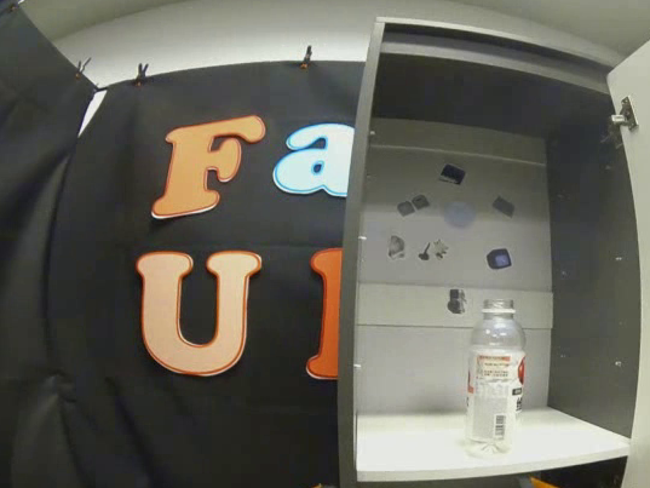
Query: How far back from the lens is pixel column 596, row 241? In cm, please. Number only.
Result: 48.4
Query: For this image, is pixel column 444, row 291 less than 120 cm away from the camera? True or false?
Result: true
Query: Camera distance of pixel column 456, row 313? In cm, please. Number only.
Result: 61.9
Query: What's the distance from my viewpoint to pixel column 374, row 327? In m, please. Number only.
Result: 0.627
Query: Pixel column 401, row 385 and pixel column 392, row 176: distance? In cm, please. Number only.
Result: 43.1
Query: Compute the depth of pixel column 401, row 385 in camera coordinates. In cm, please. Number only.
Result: 59.9
